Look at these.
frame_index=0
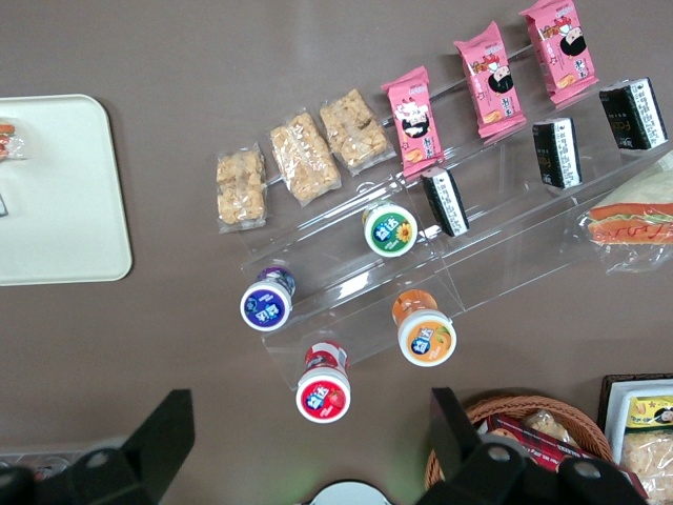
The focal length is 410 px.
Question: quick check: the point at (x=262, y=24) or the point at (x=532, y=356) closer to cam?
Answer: The point at (x=262, y=24).

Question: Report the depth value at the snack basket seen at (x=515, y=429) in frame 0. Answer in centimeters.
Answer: 58.9cm.

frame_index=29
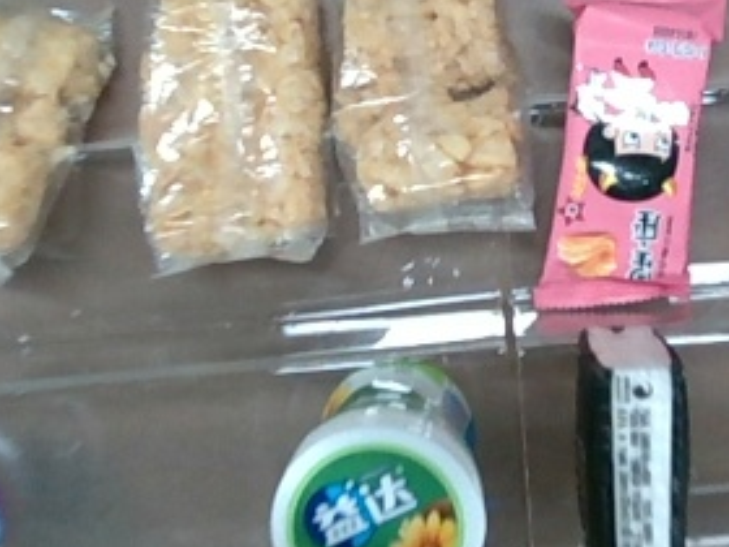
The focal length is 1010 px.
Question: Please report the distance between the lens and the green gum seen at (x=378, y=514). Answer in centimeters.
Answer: 26.0cm.

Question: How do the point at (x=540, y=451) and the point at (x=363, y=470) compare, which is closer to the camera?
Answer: The point at (x=363, y=470).

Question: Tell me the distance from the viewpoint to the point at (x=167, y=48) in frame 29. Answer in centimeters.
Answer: 39.7cm.

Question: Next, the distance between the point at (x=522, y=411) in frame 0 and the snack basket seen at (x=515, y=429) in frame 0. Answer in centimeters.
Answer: 4.7cm.

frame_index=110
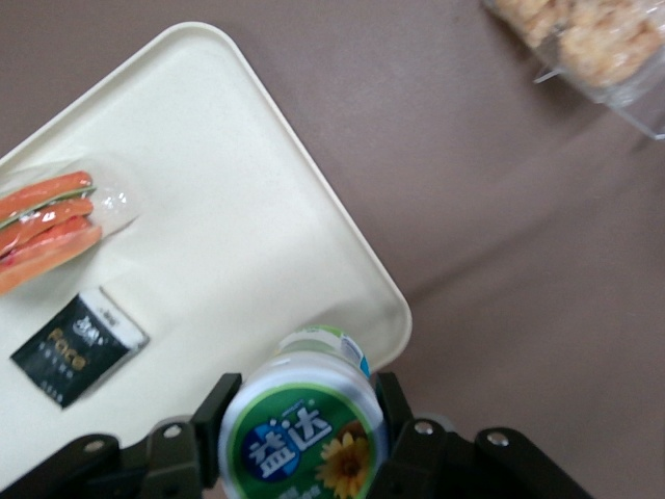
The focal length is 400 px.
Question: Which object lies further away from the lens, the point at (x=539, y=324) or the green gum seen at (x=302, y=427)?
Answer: The point at (x=539, y=324).

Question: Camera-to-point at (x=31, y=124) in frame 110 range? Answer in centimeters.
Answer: 27.9cm.

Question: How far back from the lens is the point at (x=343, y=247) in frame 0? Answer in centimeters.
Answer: 59.7cm.

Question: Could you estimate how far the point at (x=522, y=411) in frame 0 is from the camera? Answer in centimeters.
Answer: 62.6cm.

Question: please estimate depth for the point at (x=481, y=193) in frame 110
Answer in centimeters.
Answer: 27.4cm.

